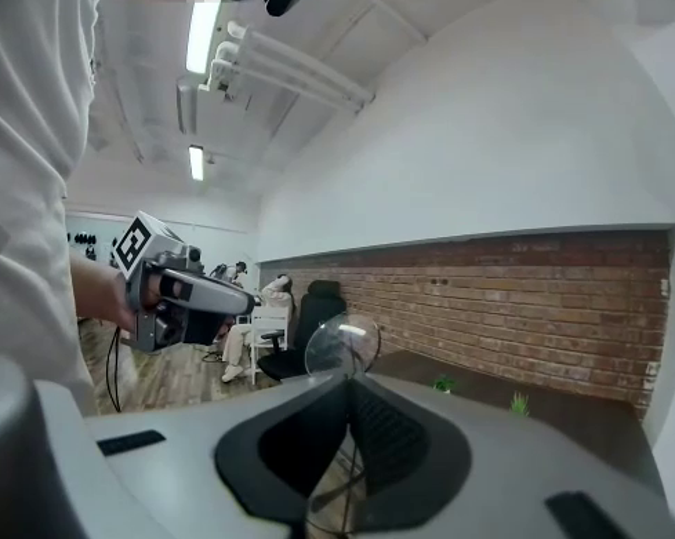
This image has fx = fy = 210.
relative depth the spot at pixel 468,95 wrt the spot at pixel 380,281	-0.68 m.
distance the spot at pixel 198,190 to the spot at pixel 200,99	3.18 m.
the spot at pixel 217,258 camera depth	4.43 m.
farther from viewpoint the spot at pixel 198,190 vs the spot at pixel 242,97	The spot at pixel 198,190.
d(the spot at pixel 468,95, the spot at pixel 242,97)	2.06 m.
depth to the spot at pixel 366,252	1.65 m.
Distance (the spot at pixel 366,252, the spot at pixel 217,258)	4.09 m.
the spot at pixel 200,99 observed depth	1.55 m.
